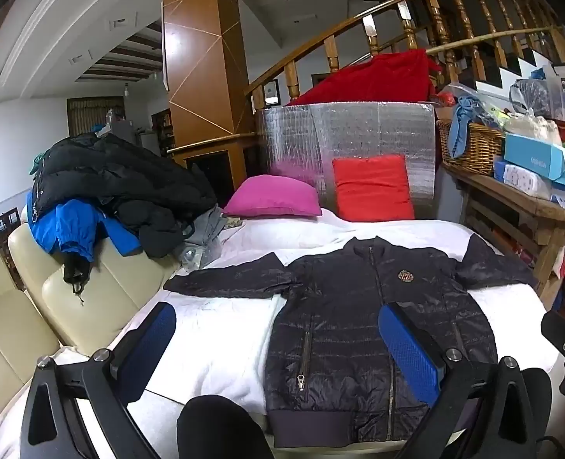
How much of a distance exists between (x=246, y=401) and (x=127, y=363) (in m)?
0.395

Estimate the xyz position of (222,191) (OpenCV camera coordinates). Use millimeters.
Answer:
(-313, -198, 1218)

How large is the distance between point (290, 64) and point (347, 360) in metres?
1.410

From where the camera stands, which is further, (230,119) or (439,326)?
(230,119)

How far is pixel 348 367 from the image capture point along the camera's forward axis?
365 millimetres

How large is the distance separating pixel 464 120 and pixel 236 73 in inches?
45.43

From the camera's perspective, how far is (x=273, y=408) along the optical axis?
31.9 cm

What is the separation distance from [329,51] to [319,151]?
61.5 centimetres

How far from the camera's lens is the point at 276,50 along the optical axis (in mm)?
3738

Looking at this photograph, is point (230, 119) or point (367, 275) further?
point (230, 119)

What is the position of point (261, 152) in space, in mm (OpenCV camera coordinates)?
(-121, -448, 1332)

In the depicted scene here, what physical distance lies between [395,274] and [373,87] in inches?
39.49

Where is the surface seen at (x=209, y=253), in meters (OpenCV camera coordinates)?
(-0.273, 0.091, 0.869)

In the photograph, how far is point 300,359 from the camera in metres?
0.404

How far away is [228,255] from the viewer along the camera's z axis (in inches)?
36.42

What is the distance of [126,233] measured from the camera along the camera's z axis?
647 millimetres

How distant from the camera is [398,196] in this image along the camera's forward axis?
1063mm

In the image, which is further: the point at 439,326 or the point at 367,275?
the point at 367,275

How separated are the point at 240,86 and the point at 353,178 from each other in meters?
0.814

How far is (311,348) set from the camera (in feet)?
1.393

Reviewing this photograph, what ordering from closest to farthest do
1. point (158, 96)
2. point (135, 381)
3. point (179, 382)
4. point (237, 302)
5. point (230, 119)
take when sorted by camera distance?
point (135, 381) < point (179, 382) < point (237, 302) < point (230, 119) < point (158, 96)

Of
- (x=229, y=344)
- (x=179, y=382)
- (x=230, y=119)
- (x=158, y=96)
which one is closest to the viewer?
(x=179, y=382)

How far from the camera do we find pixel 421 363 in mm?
67
